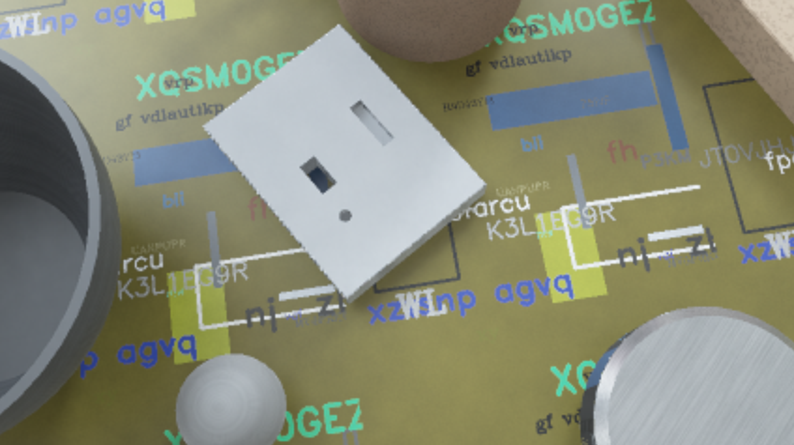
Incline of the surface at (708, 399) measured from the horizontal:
0 deg
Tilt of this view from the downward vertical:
16 deg
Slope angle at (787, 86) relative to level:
90 deg
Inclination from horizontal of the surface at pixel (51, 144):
64 deg
